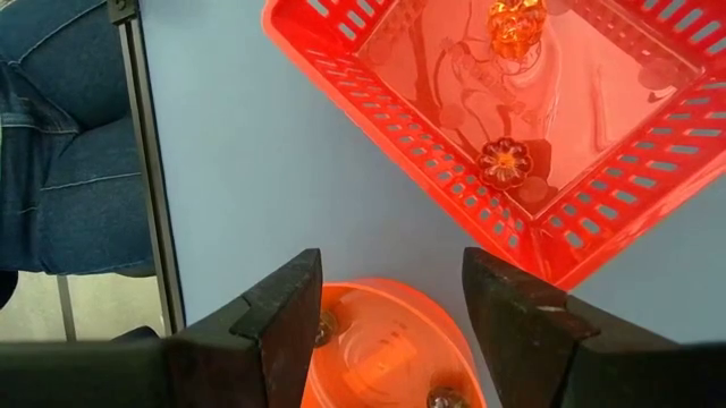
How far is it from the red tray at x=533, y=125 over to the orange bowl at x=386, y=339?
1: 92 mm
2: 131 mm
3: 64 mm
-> 2
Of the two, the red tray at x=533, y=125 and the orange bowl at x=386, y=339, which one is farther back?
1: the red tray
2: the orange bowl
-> 2
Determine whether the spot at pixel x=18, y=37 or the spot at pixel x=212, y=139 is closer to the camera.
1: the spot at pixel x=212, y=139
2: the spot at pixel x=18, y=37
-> 1
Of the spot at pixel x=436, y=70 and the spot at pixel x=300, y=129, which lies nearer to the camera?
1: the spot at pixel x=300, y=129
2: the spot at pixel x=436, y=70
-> 2
